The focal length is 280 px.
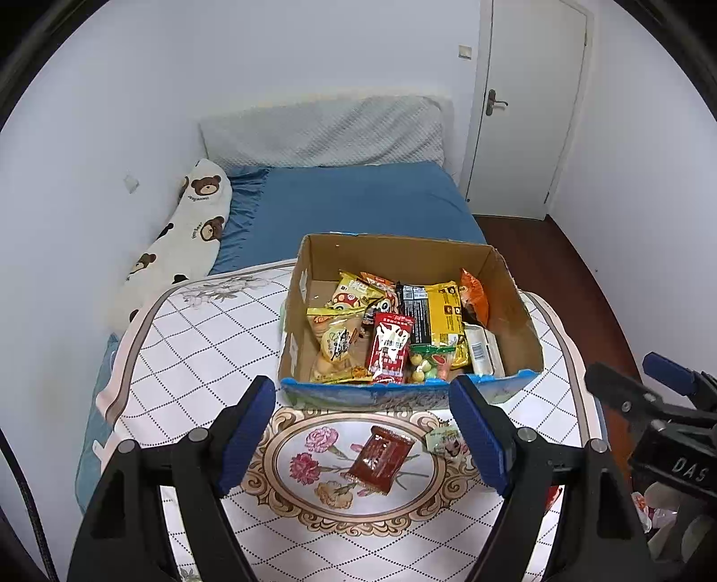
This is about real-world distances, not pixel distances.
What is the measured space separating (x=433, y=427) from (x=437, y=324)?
0.515ft

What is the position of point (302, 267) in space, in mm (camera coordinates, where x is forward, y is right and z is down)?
(421, -84, -44)

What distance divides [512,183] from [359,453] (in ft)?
7.221

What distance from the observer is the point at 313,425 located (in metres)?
0.347

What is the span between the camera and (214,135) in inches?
50.83

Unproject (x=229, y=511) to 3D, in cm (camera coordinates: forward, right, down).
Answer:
(26.1, -17.6, 30.1)

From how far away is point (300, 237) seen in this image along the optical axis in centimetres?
118.1

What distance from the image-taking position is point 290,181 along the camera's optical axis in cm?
145.6

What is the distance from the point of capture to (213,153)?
4.502 feet

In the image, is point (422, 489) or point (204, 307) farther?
point (204, 307)

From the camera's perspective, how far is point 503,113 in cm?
139.0

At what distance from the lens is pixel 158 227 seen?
1039 millimetres

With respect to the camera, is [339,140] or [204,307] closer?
[204,307]

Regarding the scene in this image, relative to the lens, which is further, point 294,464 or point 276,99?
point 276,99

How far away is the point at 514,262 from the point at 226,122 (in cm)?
207.1

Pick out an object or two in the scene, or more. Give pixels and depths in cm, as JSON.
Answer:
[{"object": "bear-print pillow", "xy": [188, 233], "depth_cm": 106.2}, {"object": "open cardboard box", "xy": [516, 309], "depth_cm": 37.6}, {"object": "blue sheet", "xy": [359, 201], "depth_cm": 134.3}, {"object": "small pale packet", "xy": [444, 441], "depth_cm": 33.3}, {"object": "red-brown packet", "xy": [380, 459], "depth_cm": 32.2}]

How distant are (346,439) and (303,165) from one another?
1.614m

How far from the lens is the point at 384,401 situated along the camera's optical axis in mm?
320
